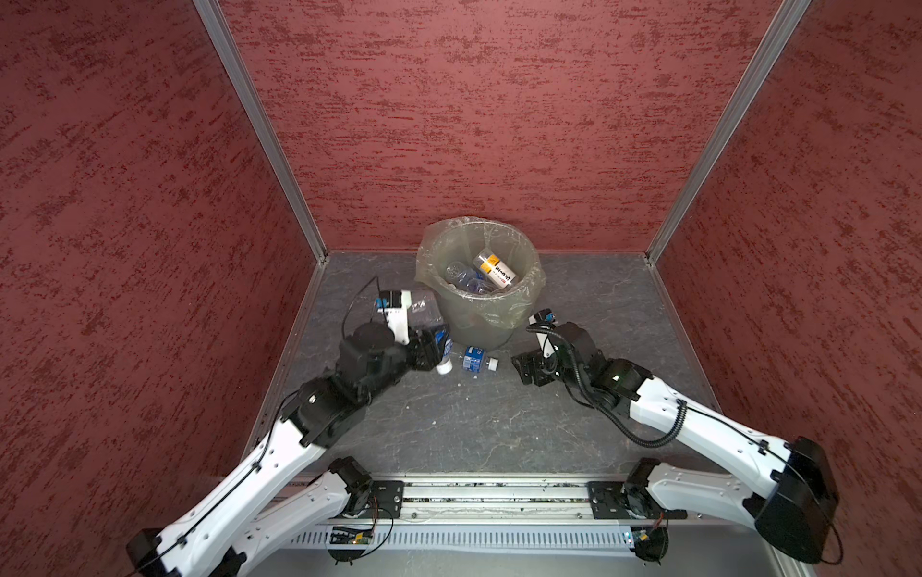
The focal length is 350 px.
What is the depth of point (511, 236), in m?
0.906
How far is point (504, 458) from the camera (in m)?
0.818
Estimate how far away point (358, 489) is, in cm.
65.6
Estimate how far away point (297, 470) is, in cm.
45.5
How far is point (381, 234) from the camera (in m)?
1.221
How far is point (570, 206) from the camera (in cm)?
111.4
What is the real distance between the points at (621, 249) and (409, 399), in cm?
89.9
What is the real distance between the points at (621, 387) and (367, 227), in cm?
95.1
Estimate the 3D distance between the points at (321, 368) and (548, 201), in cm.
83.4
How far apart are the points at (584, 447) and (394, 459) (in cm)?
45.2
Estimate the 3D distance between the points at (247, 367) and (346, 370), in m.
0.566
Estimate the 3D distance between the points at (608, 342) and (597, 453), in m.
0.320
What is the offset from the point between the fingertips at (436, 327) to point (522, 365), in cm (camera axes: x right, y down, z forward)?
17.2, 7.9, 2.2
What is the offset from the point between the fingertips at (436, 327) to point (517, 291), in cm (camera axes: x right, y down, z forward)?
17.1, -6.9, 8.5
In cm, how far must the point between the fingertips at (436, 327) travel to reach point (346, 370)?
22.7
